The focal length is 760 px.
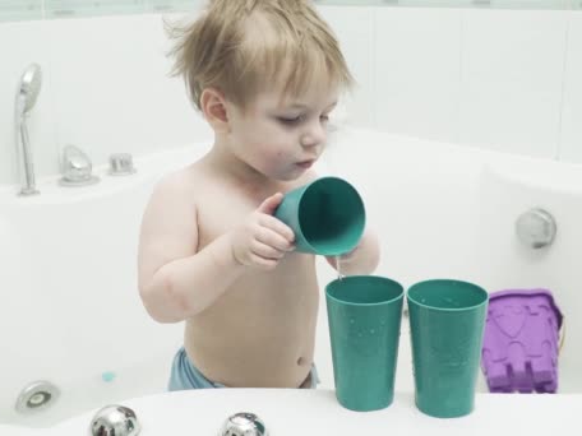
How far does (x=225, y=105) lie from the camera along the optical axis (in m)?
0.84

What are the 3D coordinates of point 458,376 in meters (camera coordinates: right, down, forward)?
(0.14, 0.13, 0.64)

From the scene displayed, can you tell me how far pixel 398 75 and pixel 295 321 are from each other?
0.85 meters

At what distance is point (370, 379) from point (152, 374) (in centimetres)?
90

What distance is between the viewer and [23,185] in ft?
4.53

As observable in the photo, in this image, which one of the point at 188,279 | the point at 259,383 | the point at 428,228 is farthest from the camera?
the point at 428,228

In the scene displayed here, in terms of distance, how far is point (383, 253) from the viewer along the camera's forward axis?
1.59 meters

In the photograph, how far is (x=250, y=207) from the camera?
35.9 inches

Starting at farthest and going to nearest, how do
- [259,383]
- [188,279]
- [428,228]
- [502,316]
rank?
[428,228], [502,316], [259,383], [188,279]

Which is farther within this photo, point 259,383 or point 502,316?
point 502,316

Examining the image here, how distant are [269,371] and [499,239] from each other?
672mm

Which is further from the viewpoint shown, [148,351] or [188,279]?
[148,351]

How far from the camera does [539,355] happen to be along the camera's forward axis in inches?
48.8

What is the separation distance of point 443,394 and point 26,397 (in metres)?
0.91

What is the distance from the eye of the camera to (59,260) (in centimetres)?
137

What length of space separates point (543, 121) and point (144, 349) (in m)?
0.87

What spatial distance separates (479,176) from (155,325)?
69 centimetres

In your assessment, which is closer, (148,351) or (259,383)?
(259,383)

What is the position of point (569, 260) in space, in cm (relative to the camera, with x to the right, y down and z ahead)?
(50, 8, 136)

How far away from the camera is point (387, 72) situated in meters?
1.66

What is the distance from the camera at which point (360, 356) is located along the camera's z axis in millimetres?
646

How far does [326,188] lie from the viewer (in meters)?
0.74

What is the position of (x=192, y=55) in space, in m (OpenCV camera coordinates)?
(-0.11, -0.18, 0.85)
